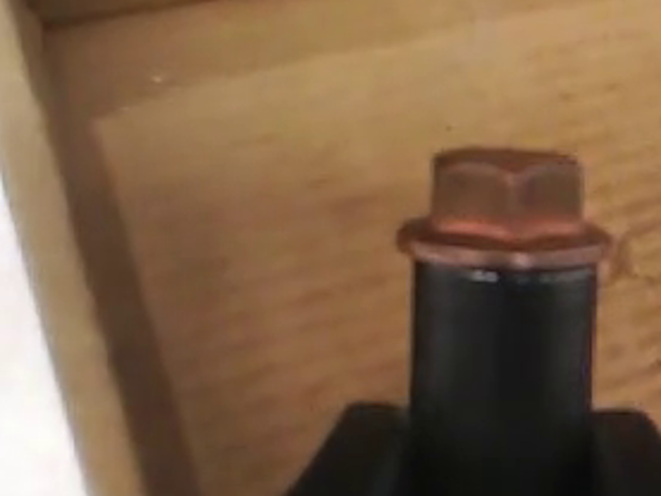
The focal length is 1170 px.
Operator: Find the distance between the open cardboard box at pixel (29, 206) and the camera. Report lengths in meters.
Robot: approximately 0.129 metres
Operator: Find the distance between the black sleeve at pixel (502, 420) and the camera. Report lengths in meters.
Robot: approximately 0.107 metres
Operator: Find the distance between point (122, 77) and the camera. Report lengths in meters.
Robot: approximately 0.175 metres
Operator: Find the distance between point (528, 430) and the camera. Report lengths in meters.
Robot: approximately 0.107 metres
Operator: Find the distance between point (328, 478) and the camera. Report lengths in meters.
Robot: approximately 0.099 metres
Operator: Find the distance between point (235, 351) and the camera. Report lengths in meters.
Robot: approximately 0.166 metres
